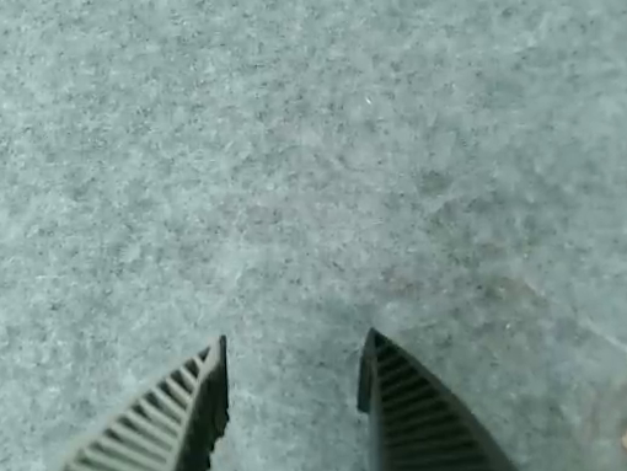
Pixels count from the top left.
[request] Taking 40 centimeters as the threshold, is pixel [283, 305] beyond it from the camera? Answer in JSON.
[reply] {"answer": false}
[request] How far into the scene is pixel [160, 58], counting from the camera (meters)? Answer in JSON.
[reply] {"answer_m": 0.207}
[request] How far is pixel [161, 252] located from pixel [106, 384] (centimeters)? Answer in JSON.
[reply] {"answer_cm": 4.3}
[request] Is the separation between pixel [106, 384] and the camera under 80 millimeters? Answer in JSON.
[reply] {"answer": false}
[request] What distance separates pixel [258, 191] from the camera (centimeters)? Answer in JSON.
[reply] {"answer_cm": 18.0}
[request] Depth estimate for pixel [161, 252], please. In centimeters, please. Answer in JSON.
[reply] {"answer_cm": 17.4}
